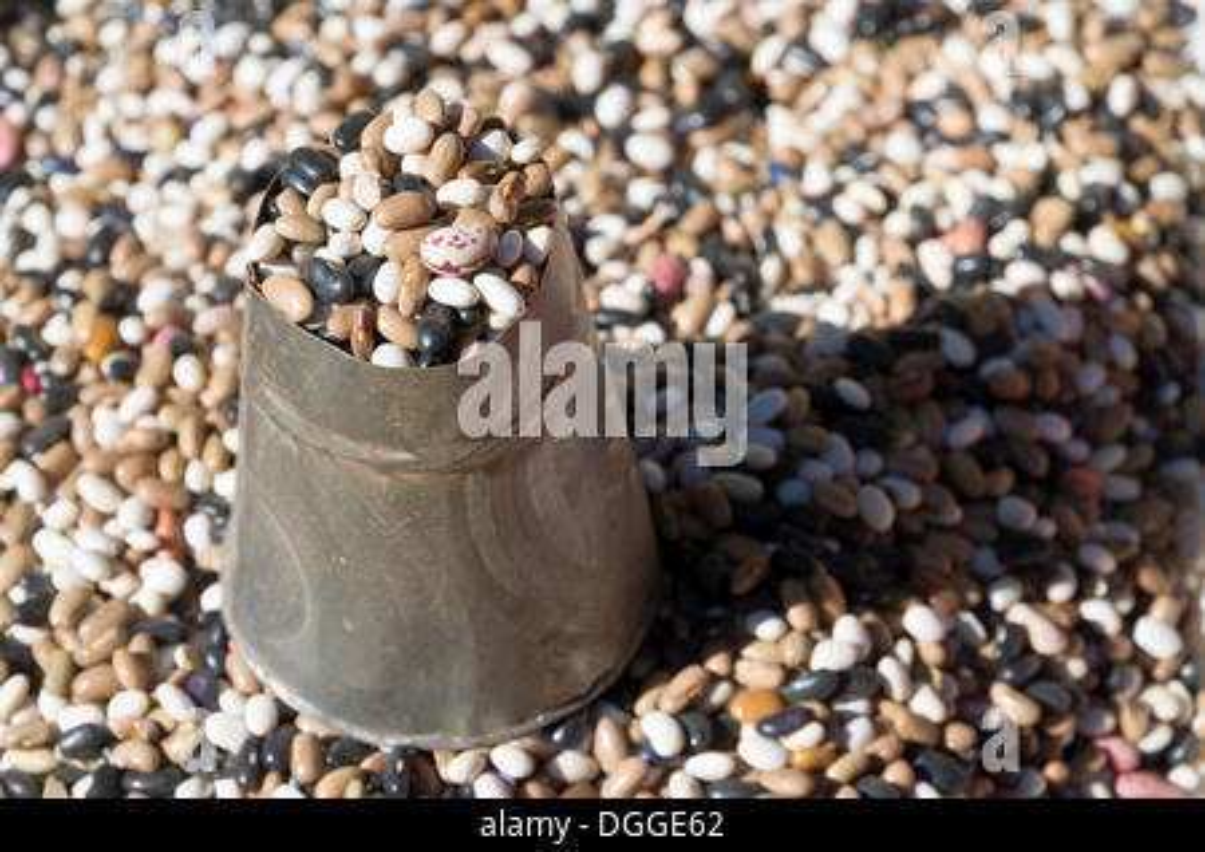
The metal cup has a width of 112 millimetres.
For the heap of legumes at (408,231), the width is 69 millimetres.
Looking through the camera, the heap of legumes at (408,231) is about 549 millimetres away.
